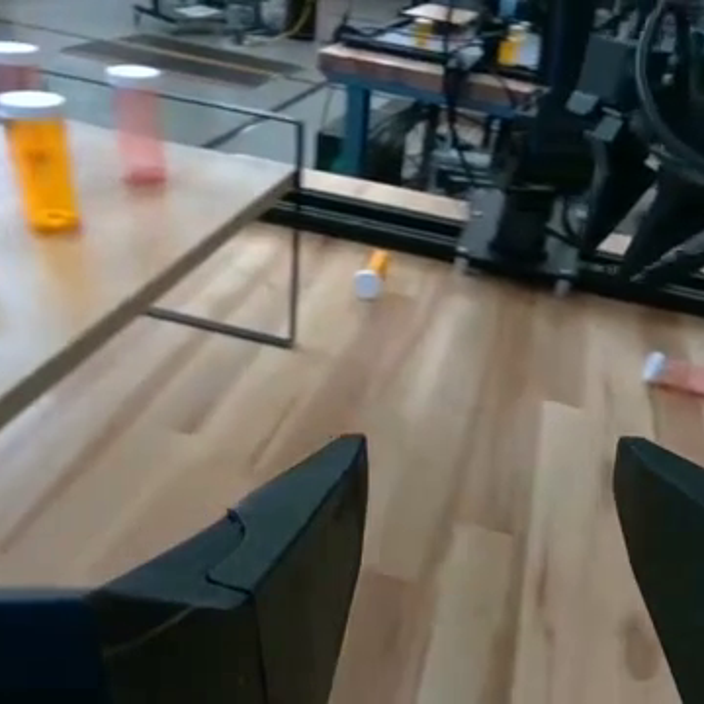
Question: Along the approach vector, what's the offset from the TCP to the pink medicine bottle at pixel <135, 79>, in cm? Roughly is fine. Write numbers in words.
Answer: twenty-eight centimetres

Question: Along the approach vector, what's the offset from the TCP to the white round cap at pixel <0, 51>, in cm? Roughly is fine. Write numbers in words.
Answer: twenty-nine centimetres

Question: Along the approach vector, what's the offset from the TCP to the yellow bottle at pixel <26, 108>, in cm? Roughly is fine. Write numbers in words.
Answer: twenty centimetres

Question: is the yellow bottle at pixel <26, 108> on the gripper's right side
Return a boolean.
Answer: false

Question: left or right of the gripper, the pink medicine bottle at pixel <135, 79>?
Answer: left

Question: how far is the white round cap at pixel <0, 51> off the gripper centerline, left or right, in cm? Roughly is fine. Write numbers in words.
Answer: left twenty-six centimetres

